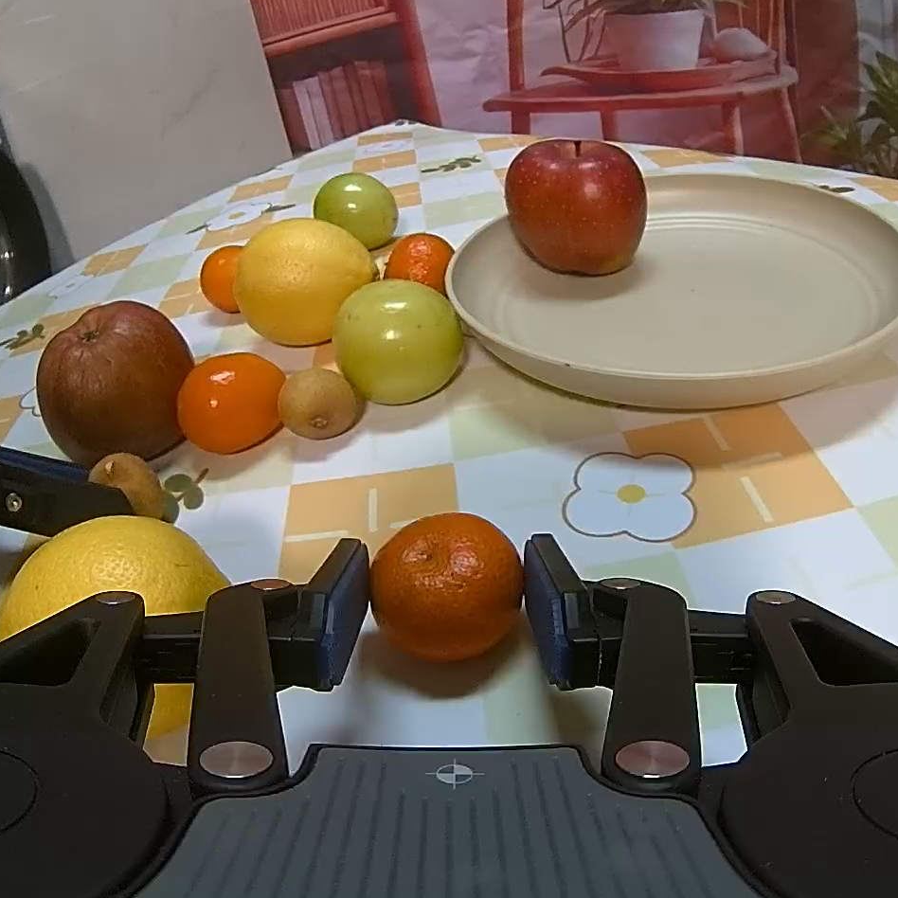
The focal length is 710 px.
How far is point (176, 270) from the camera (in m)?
0.45
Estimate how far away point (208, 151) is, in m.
1.22
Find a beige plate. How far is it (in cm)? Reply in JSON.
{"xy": [762, 312], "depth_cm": 26.2}
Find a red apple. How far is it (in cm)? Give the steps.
Pixel: (576, 206)
Endpoints: (506, 203), (647, 212)
Size in pixels = sqrt((647 - 506)^2 + (212 - 203)^2) = 141 px
Real size ≈ 6.2 cm
Distance = focal length * real size / size in pixels = 710 * 6.2 / 141 = 31.2 cm
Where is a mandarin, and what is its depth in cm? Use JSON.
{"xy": [447, 585], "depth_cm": 13.6}
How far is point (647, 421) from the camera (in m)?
0.23
